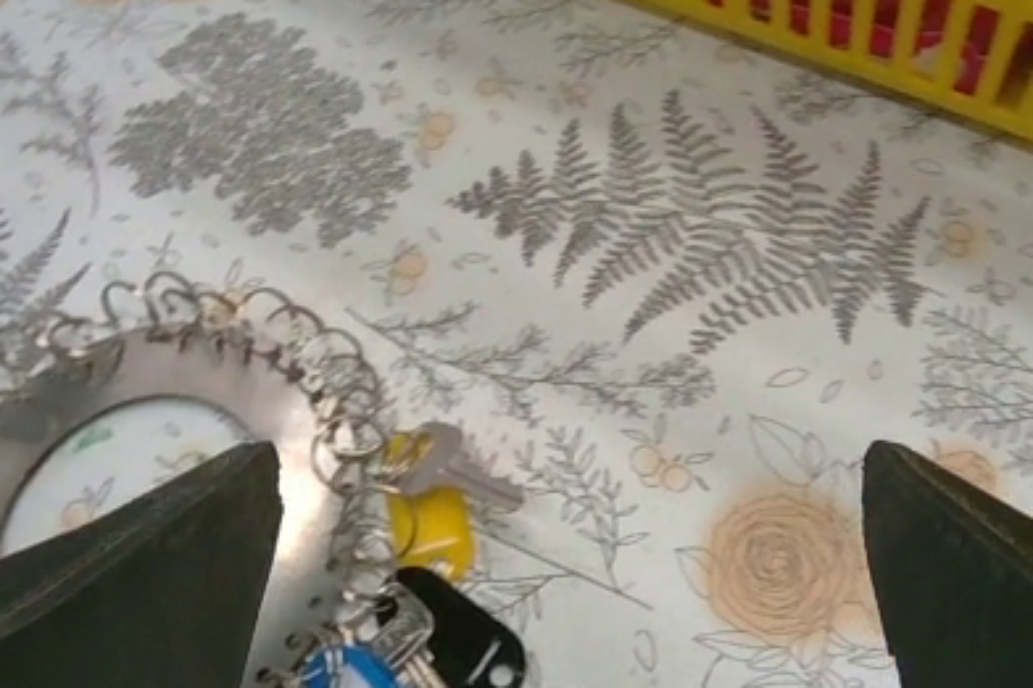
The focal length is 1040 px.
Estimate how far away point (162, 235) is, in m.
0.362
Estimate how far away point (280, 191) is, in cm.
36.6
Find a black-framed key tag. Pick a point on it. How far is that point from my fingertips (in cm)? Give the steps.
Where the fingertips would meet: at (565, 469), depth: about 14.9 cm
Black-framed key tag: at (478, 655), depth: about 27.9 cm
Ahead = object depth - fingertip depth = 27.9 - 14.9 = 13.0 cm
Right of the fingertips: about -2.5 cm
Down from the fingertips: about 6.7 cm
Straight-line distance = sqrt(ahead^2 + right^2 + down^2) = sqrt(13.0^2 + (-2.5)^2 + 6.7^2) = 14.8 cm
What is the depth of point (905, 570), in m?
0.129
